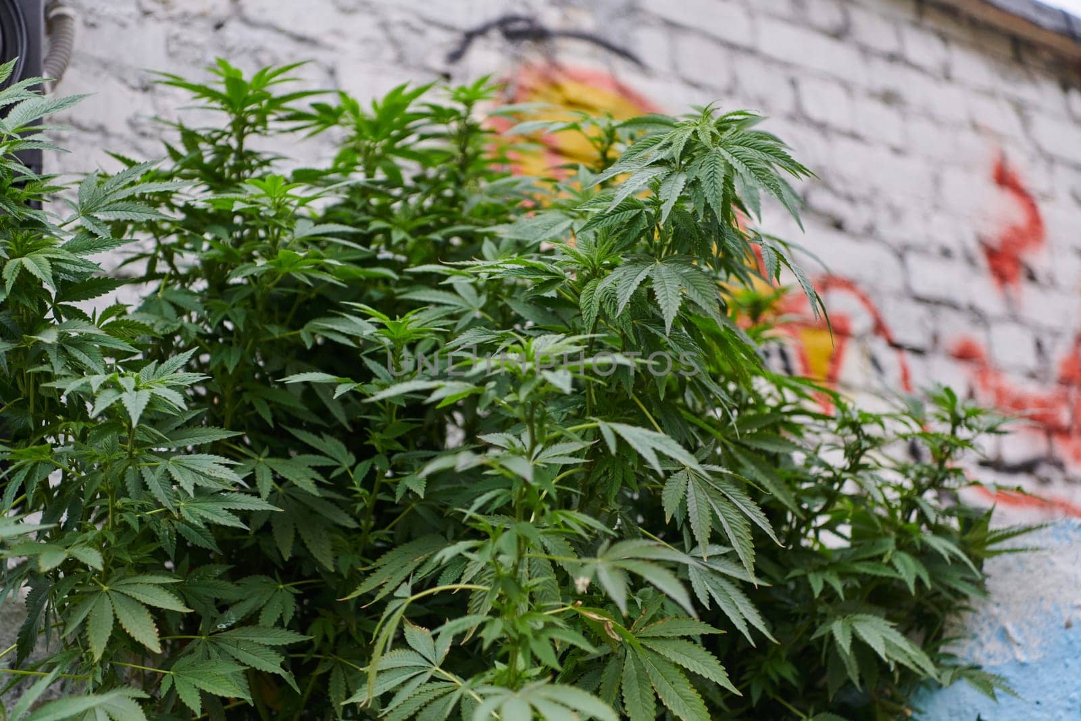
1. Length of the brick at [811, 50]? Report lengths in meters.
0.230
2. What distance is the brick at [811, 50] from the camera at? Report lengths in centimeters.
279.1
